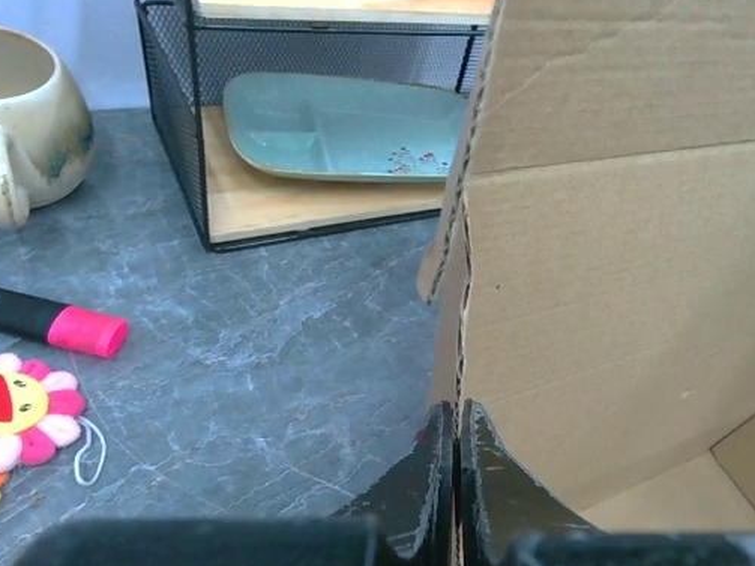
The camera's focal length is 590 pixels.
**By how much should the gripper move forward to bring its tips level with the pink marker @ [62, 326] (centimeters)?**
Approx. 13.7 cm.

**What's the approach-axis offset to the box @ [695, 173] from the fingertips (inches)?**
3.2 in from the fingertips.

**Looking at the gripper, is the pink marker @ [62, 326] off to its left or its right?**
Left, that's it.

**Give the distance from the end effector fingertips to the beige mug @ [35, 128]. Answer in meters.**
It's 0.346 m.

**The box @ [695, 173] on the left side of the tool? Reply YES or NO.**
NO.

